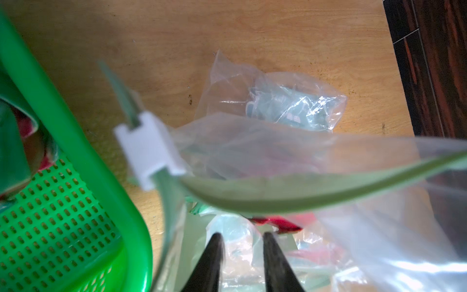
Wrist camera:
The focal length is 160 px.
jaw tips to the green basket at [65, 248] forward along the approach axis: 4cm
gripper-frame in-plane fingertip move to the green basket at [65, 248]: Left 18cm, then down 8cm
